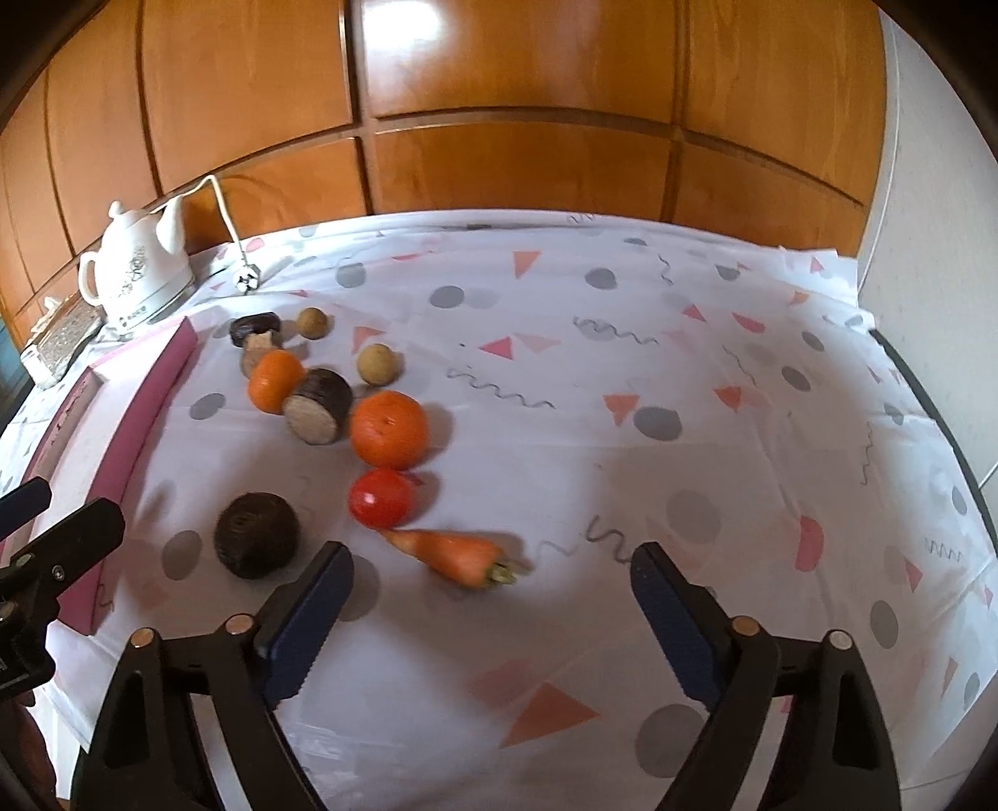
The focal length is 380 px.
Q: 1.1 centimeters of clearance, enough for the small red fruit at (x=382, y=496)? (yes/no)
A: No
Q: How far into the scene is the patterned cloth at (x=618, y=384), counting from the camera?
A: ~23.4 centimeters
